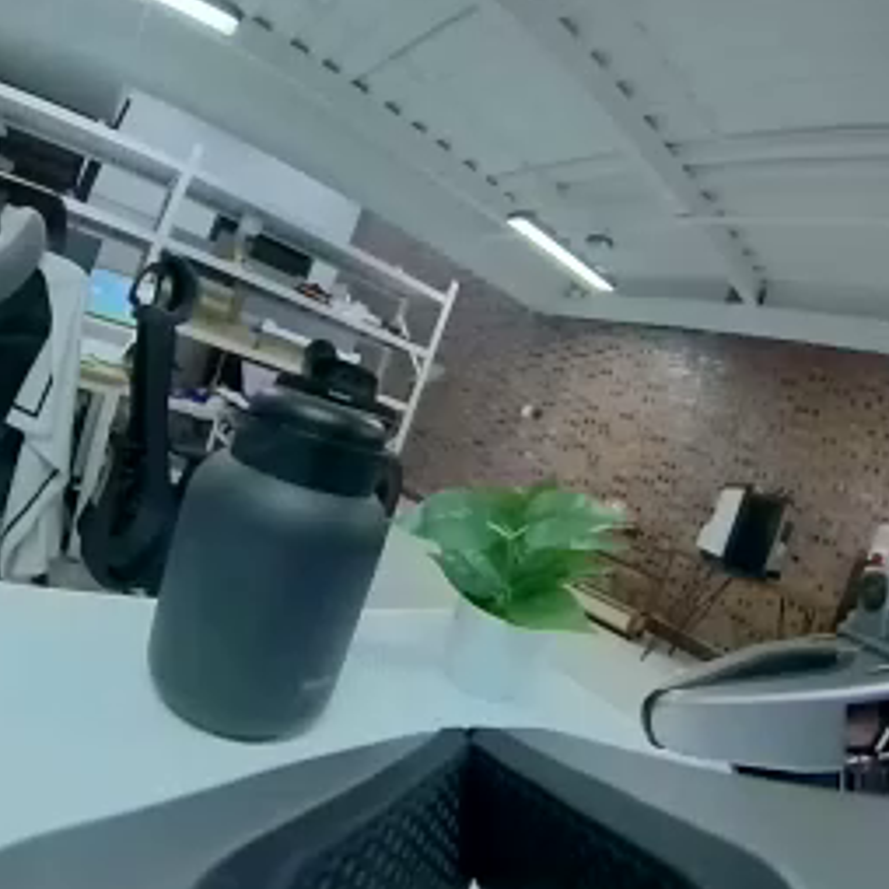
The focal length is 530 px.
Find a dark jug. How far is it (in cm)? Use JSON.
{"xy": [285, 519], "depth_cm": 29.3}
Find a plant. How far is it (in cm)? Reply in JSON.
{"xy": [509, 551], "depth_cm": 48.4}
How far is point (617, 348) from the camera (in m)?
4.554
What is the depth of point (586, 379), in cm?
468.2
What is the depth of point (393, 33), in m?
2.442
